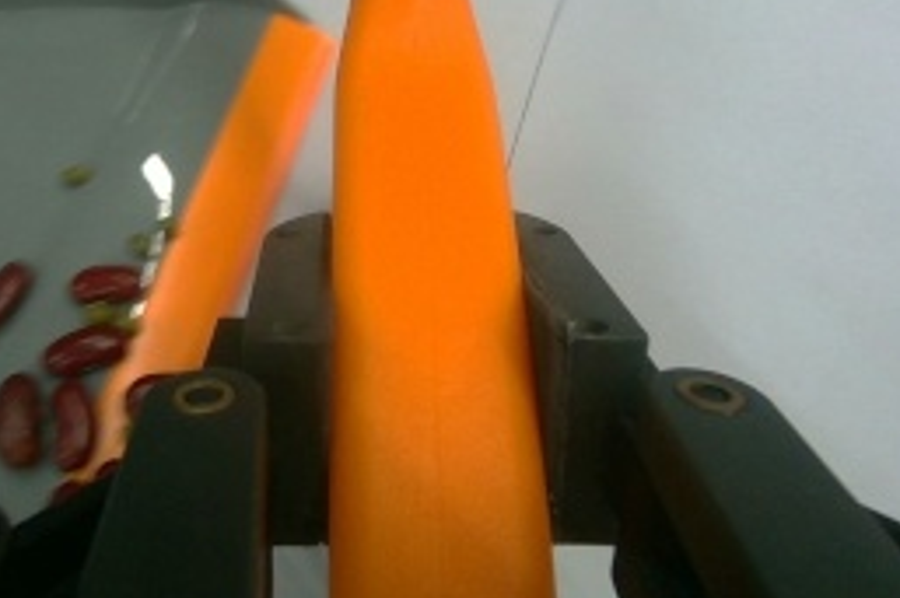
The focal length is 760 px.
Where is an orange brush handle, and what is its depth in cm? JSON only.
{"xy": [439, 519], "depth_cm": 7.4}
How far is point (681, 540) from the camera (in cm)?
6.0
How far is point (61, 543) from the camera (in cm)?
6.5
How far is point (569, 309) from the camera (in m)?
0.080
